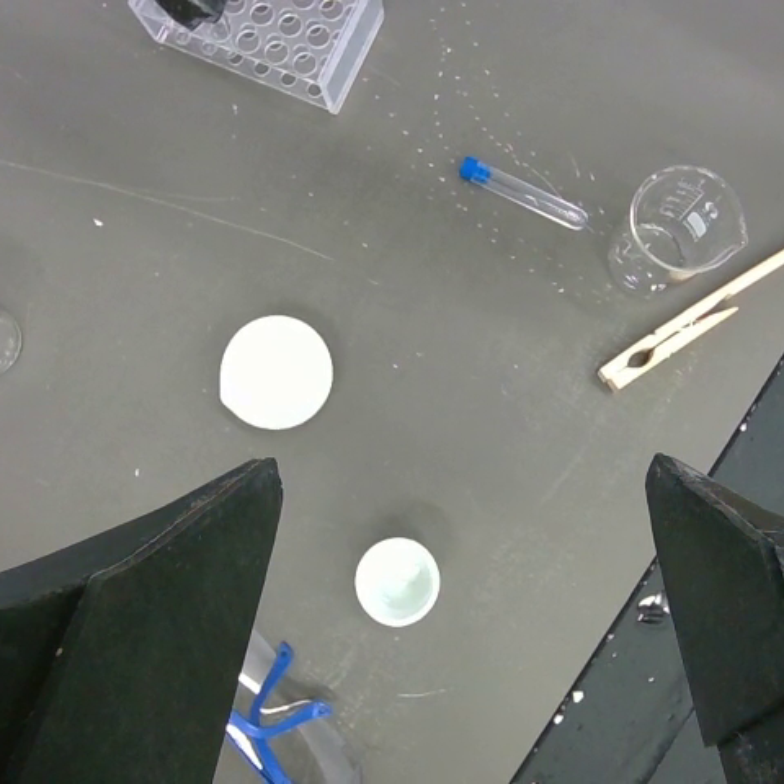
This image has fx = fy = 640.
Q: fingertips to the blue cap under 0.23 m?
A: No
